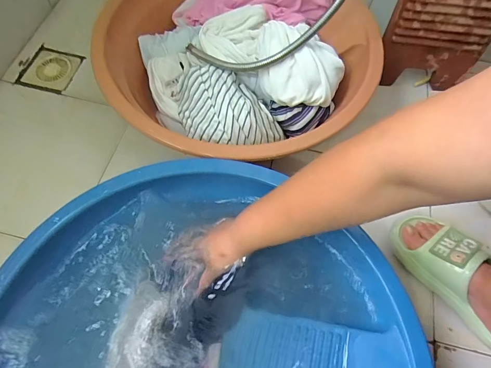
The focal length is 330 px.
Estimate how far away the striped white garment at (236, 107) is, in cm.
55.0
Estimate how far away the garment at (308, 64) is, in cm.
53.9
